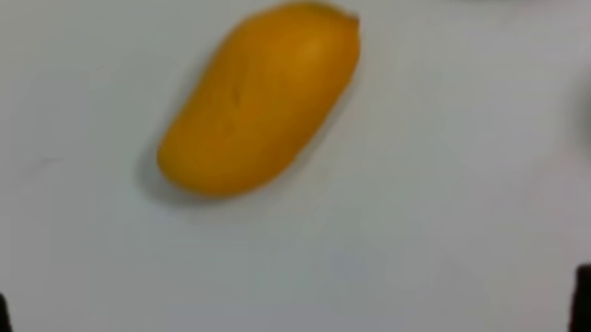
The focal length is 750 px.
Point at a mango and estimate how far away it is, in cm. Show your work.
Position in the image: (261, 95)
Endpoints: (199, 194), (324, 3)
Size in pixels = √((324 - 199)² + (194 - 3)²) = 228 px
True size ≈ 11.3 cm
Depth = focal length · true size / size in pixels = 750 · 11.3 / 228 = 37.2 cm
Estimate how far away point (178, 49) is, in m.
0.426
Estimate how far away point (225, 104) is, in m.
0.360
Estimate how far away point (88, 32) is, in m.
0.435
